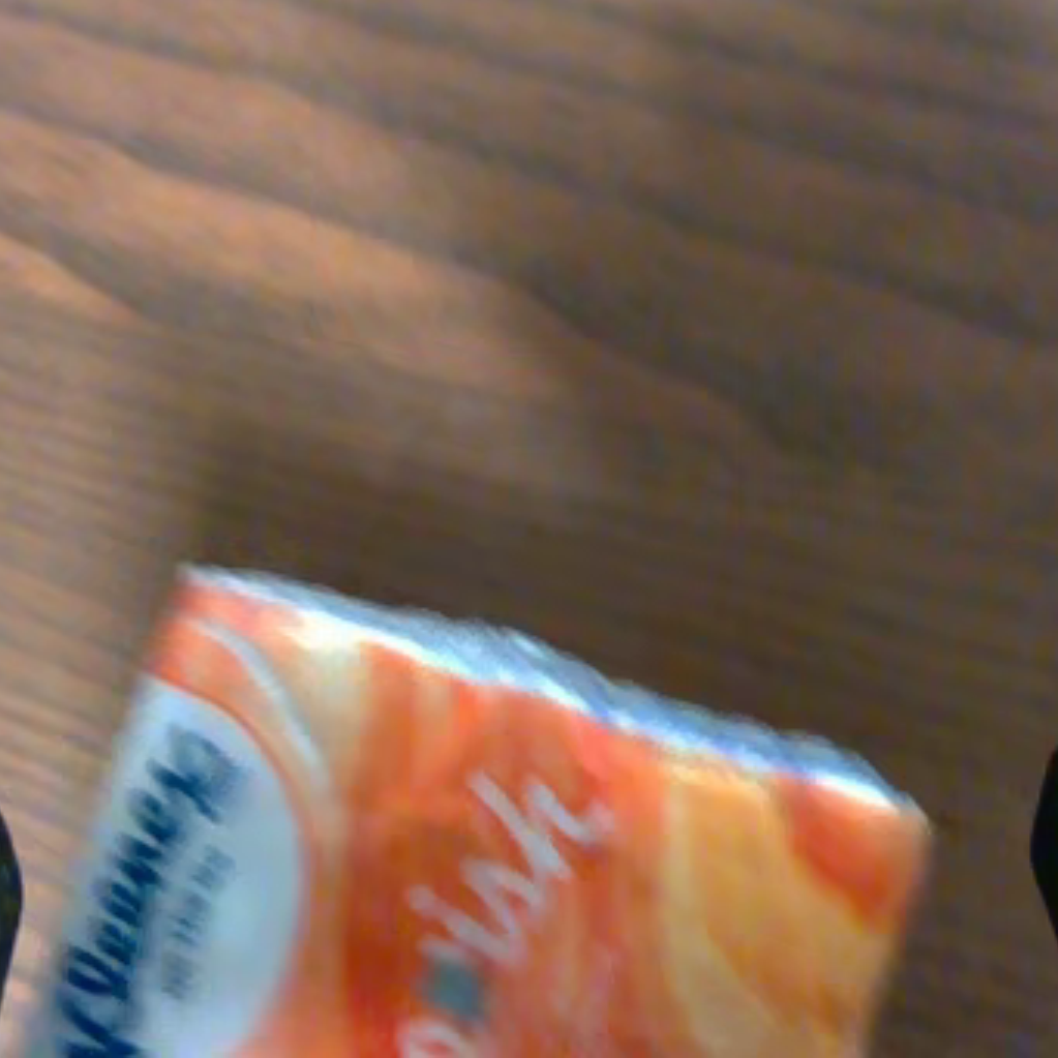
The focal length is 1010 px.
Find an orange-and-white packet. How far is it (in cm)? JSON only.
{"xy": [451, 854], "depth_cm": 8.3}
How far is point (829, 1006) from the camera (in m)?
0.077
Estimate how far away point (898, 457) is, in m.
0.117
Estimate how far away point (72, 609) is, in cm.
12.7
